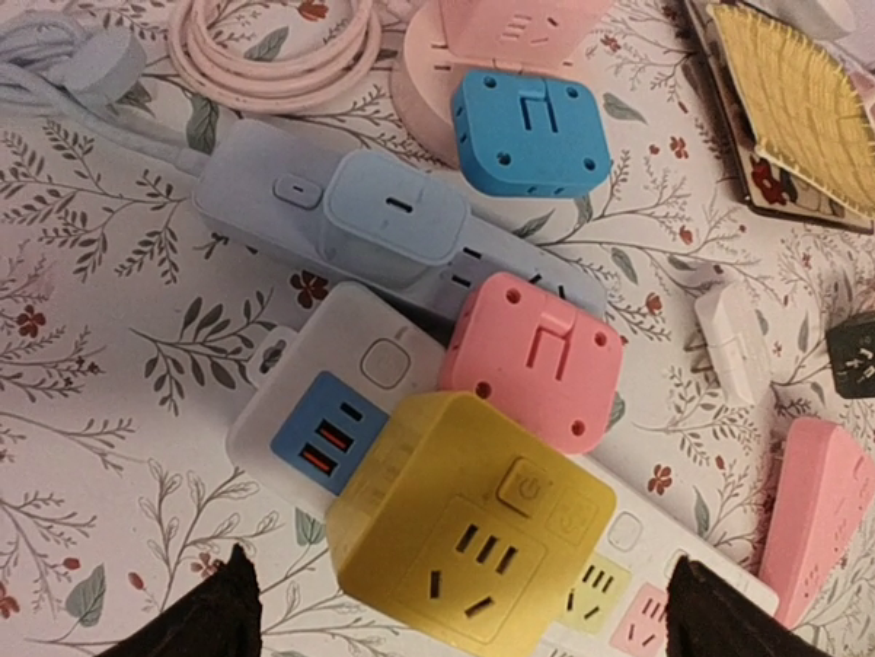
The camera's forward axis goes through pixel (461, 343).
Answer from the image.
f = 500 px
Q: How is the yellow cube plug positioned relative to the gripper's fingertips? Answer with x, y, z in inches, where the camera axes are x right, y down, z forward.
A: (0.0, -0.3, 0.8)
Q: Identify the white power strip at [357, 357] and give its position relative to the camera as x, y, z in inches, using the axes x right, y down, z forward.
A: (-1.4, 0.2, 6.7)
